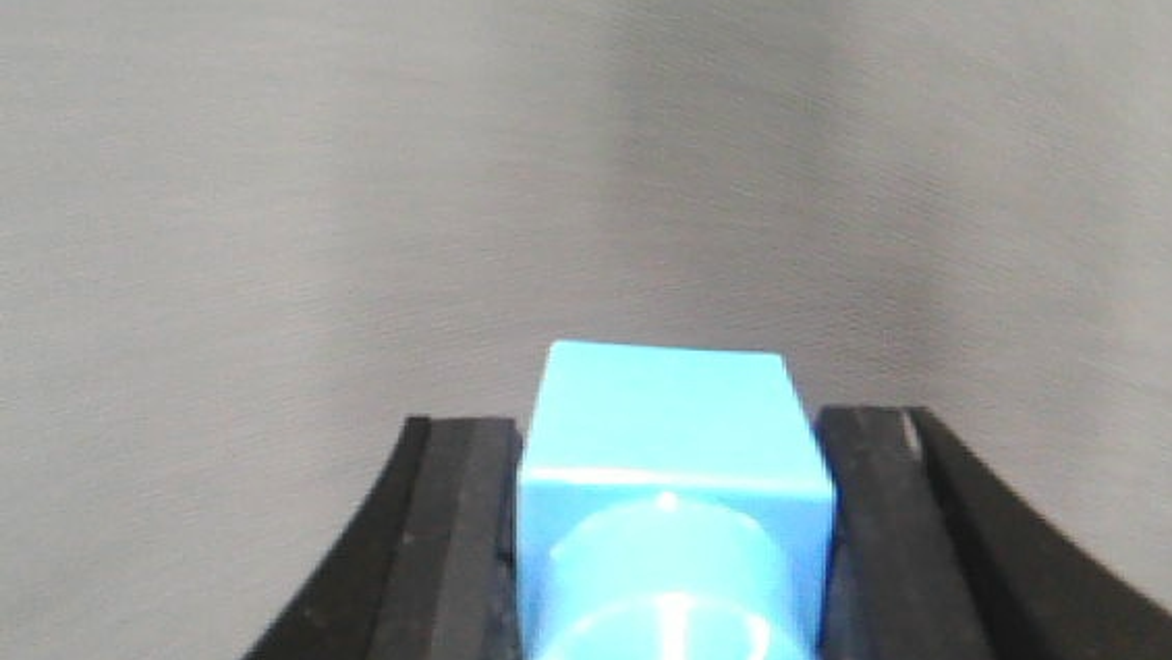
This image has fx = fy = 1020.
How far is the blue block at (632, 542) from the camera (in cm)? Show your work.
Real size ≈ 2.8 cm
Edges: (518, 540), (827, 546)
Apparent size = √((827 − 518)² + (546 − 540)²) = 309 px
Distance = focal length × real size ÷ apparent size = 1020 × 2.8 ÷ 309 = 9.2 cm
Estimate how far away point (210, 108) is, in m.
0.244
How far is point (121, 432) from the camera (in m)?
0.238
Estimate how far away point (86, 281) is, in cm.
24.0
